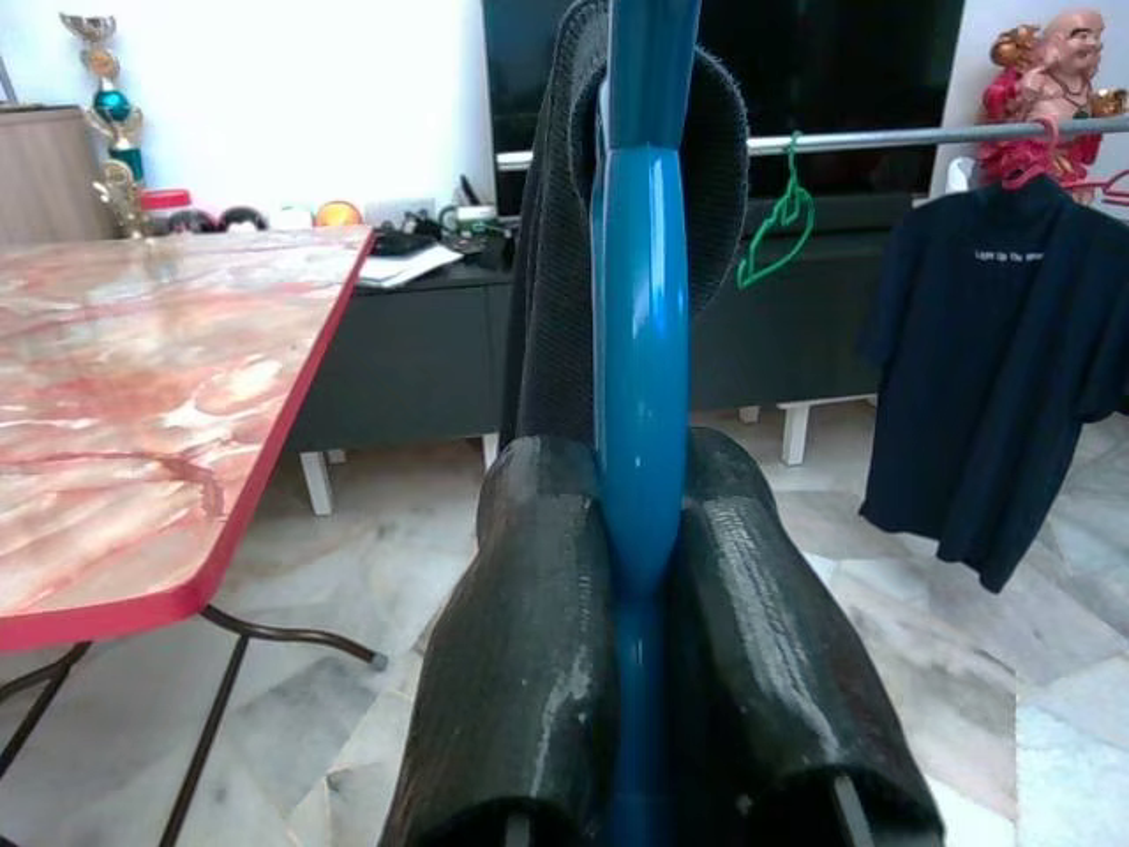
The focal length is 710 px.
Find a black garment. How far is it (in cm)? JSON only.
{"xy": [997, 334], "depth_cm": 106.2}
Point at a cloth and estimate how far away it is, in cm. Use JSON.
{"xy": [547, 389], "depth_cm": 12.7}
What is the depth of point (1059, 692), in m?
1.090
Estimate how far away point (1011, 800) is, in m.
0.948
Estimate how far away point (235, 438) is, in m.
0.459
